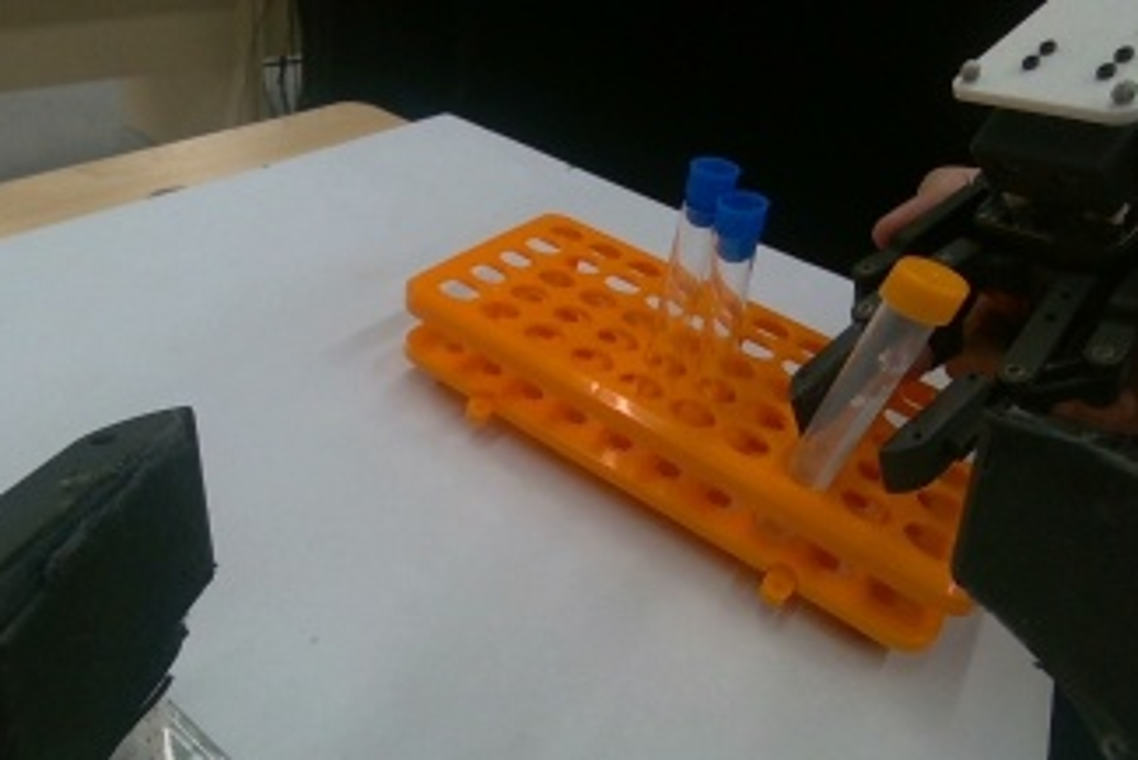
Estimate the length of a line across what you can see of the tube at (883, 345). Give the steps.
True size ≈ 8.1 cm
Opposite edges: (793, 470), (944, 263)
Size in pixels = √((944 − 793)² + (470 − 263)²) = 256 px
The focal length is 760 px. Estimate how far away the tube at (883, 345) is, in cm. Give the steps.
Depth = focal length × true size / size in pixels = 760 × 8.1 / 256 = 24.0 cm
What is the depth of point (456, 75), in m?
1.373
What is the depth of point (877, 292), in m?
0.272
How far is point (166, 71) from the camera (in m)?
1.594
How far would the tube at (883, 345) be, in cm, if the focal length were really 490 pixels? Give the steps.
Depth = focal length × true size / size in pixels = 490 × 8.1 / 256 = 15.5 cm
